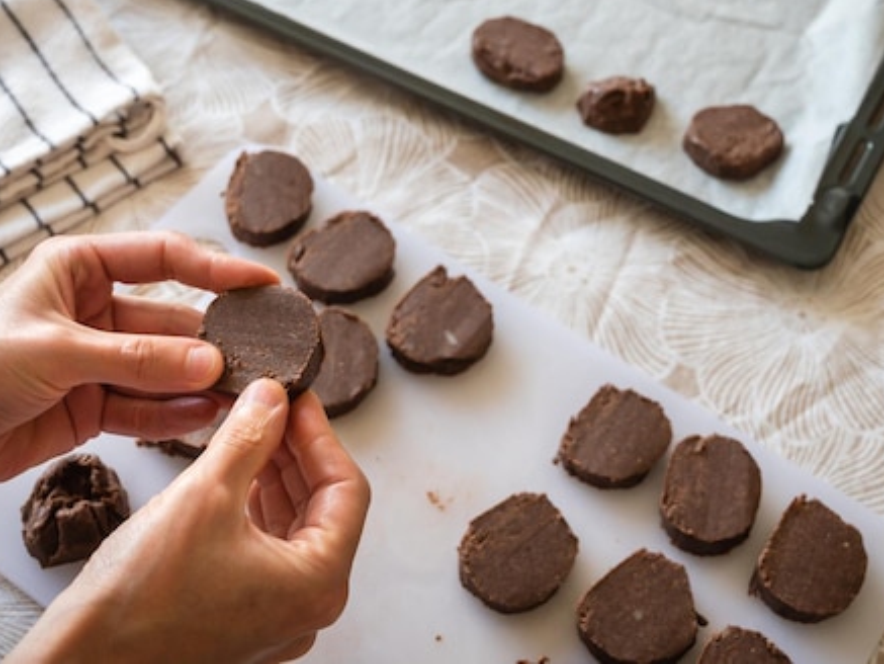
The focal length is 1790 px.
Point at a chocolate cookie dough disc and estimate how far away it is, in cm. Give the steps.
Location: (810, 563)
Edge pixels: (793, 618), (826, 507)
Size in pixels = √((826 − 793)² + (618 − 507)²) = 116 px
True size ≈ 4.5 cm
Depth = focal length × true size ÷ size in pixels = 1790 × 4.5 ÷ 116 = 69.4 cm
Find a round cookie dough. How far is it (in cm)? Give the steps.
Location: (263, 337)
Edge pixels: (203, 316), (320, 357)
Size in pixels = √((320 − 203)² + (357 − 316)²) = 124 px
True size ≈ 4.7 cm
Depth = focal length × true size ÷ size in pixels = 1790 × 4.7 ÷ 124 = 67.8 cm
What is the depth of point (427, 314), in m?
0.763
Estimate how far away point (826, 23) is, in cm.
89.9
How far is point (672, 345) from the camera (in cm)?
78.1
